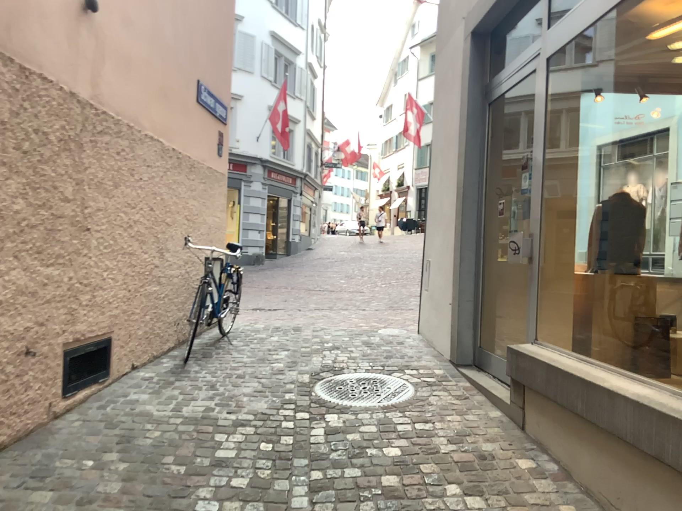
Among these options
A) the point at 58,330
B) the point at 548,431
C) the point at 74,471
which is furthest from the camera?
the point at 58,330

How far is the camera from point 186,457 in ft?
9.50

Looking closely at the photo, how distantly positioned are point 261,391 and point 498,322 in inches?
77.6

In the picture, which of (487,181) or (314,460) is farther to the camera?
(487,181)

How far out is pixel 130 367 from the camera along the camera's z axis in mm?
4371

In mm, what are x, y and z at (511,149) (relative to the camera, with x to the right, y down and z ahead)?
(1453, -882, 4668)

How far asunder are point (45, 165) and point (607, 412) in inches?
119

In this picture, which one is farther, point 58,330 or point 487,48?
point 487,48

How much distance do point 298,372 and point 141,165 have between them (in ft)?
6.66

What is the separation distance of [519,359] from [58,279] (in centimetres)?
263

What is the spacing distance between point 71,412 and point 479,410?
2.52 m

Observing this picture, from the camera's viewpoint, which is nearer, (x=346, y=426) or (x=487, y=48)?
(x=346, y=426)

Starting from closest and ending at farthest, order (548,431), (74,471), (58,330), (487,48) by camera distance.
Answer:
(74,471), (548,431), (58,330), (487,48)

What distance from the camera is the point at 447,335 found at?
4758mm

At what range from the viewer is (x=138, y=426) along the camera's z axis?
3.28 metres

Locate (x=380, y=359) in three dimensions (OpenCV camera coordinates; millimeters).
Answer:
(399, 909, 4957)

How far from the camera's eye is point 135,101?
13.6ft

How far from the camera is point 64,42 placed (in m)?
3.21

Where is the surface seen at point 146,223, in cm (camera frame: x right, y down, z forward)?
(-148, -25, 444)

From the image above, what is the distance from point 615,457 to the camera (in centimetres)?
225

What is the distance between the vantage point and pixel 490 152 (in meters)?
4.62

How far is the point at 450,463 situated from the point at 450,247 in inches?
89.5

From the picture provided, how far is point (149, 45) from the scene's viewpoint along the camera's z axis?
436cm
